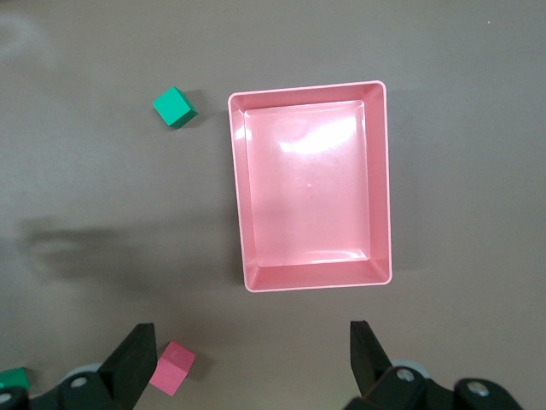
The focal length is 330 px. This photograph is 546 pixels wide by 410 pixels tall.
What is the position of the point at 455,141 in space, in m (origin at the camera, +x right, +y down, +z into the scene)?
(0.327, -0.118, 0.593)

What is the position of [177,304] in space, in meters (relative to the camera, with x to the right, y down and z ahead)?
(-0.197, 0.199, 0.666)

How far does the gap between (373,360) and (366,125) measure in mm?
532

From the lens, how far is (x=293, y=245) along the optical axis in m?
0.637

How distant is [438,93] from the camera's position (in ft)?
1.913

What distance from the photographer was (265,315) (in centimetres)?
66.1

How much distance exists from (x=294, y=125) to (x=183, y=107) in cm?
19.7

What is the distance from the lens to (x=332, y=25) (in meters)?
0.575

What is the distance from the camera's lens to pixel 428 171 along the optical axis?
604mm

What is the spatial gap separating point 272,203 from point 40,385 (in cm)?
64.4

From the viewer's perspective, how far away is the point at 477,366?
0.654 meters

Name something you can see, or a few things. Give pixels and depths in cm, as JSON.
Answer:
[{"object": "pink tray", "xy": [290, 188], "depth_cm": 62.1}, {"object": "green cube", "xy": [174, 108], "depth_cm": 56.4}]

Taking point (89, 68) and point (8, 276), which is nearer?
point (89, 68)

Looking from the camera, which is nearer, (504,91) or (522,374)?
(504,91)

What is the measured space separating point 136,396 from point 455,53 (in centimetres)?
67.1

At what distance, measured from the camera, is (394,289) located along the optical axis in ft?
2.098

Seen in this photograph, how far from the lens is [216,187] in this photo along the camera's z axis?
2.060ft

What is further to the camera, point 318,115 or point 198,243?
point 198,243
